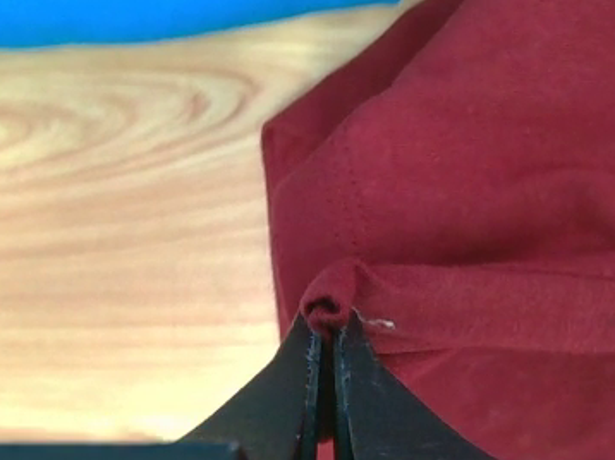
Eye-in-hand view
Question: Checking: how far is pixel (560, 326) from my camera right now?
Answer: In camera coordinates, pixel (560, 326) has a depth of 177 mm.

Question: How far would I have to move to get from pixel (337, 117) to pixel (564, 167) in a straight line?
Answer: Going straight from pixel (337, 117) to pixel (564, 167) covers 67 mm.

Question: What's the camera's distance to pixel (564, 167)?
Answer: Pixel (564, 167) lies at roughly 184 mm from the camera.

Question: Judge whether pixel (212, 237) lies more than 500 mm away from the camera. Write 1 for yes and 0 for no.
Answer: 0

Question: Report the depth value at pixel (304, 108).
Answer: The distance from the camera to pixel (304, 108) is 203 mm.

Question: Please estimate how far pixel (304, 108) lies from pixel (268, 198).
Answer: The vector from pixel (304, 108) to pixel (268, 198) has a length of 29 mm.

